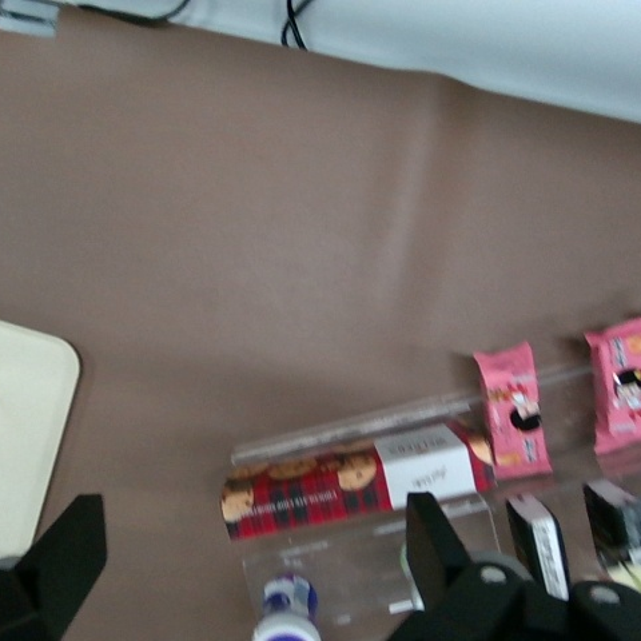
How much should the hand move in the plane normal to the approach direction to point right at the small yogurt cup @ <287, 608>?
right by 0.4 centimeters, down by 21.3 centimeters

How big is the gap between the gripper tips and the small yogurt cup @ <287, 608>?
31.8 centimeters

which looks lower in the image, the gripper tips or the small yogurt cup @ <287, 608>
the small yogurt cup @ <287, 608>

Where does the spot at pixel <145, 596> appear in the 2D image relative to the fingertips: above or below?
below

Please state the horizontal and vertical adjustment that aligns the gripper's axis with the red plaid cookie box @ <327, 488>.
right by 3.8 centimeters, down by 12.7 centimeters

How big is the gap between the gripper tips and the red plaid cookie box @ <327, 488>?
30.5 centimeters

